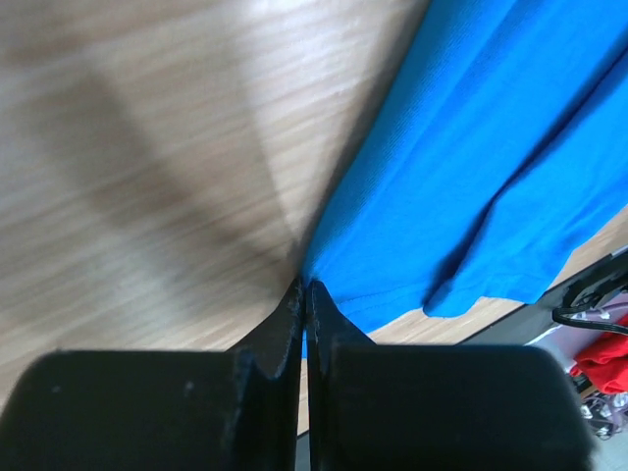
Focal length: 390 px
### Tell me whether the blue cloth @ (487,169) sits left of the fingers. True or false?
false

### How much reach is still needed along the approach axis to get level with the blue cloth, in centimeters? A rough figure will do.
about 3 cm

